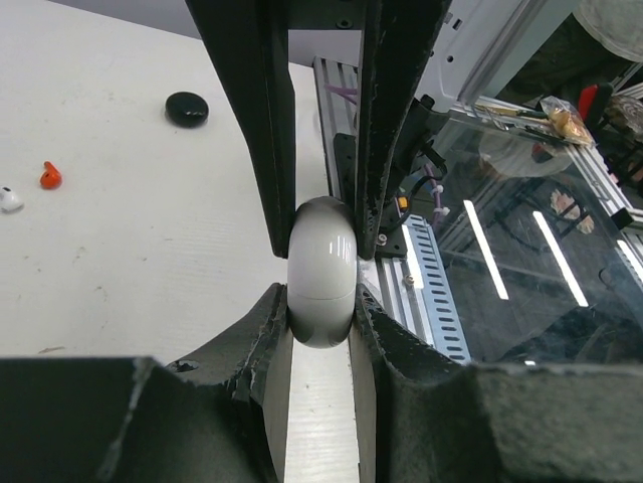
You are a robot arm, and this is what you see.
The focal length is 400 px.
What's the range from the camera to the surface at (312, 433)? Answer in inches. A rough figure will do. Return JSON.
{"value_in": 12}
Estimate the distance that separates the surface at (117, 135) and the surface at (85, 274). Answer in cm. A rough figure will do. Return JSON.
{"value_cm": 18}
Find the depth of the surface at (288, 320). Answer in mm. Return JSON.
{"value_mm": 119}
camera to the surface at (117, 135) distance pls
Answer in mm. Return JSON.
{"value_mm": 423}
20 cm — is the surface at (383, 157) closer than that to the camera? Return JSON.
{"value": true}
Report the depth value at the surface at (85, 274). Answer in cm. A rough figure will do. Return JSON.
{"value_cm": 32}
